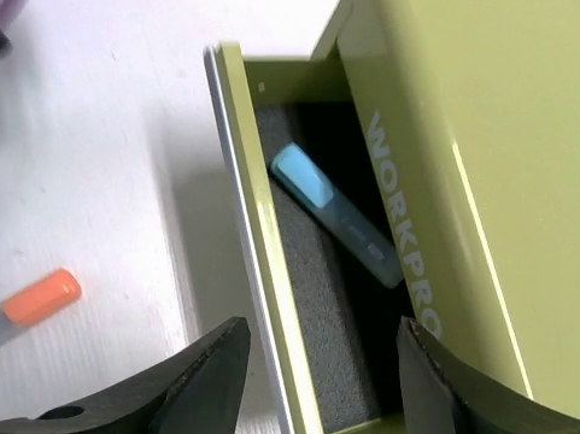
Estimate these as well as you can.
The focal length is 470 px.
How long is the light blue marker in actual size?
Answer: It comes to about 0.118 metres.
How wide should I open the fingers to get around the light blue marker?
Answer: The light blue marker: about 0.024 metres.
